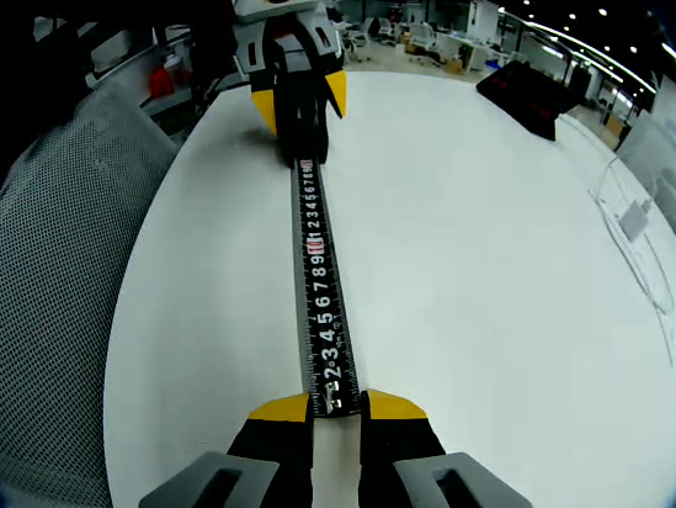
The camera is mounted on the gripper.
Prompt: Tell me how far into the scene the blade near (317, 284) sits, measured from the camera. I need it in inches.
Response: 6.1

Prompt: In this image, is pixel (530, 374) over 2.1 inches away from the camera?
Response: Yes.

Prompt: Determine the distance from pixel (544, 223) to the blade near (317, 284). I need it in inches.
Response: 8.5

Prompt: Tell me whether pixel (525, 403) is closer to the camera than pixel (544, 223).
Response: Yes.

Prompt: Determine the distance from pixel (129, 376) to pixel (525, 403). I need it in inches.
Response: 10.0

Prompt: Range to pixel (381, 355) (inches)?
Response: 5.3

